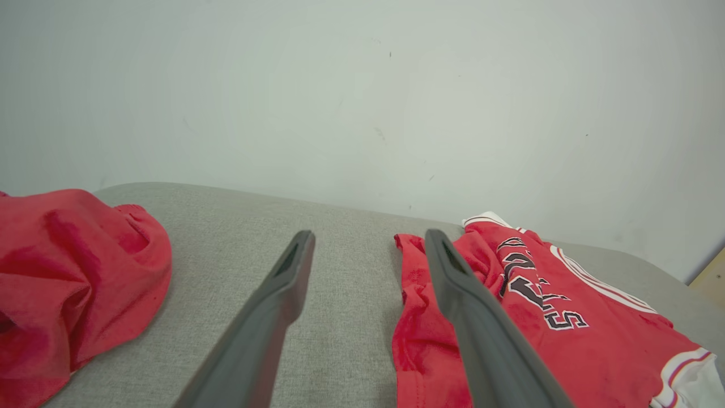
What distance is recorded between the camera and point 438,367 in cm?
17.8

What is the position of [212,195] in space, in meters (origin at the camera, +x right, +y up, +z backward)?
(-0.198, 0.002, -0.370)

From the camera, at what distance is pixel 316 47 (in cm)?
52.1

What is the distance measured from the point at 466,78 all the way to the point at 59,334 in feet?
2.182

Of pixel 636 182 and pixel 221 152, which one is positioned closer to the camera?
pixel 221 152

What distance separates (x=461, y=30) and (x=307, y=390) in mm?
623

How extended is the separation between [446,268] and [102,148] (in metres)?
0.739

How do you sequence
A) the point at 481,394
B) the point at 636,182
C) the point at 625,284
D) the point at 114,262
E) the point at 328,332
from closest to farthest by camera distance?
the point at 481,394 < the point at 114,262 < the point at 328,332 < the point at 625,284 < the point at 636,182

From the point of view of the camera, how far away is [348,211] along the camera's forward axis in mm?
404

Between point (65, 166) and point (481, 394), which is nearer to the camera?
point (481, 394)

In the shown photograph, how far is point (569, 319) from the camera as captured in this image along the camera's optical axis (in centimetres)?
26.8

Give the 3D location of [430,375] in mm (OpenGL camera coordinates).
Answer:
(44, -111, -171)

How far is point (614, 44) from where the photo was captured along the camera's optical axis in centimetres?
57.2

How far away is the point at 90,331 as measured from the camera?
147mm

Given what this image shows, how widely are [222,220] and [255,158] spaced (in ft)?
1.032

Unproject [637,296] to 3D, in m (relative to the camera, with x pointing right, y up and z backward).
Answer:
(0.376, -0.133, -0.355)

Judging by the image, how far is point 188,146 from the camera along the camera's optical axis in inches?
22.56

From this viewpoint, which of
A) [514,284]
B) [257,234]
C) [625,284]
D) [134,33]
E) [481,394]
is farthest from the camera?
[134,33]

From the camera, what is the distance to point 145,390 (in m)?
0.152

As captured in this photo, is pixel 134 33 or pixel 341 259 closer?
pixel 341 259

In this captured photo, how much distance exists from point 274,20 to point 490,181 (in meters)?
0.596

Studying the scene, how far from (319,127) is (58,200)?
1.557 feet

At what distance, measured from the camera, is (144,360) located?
16.5 cm
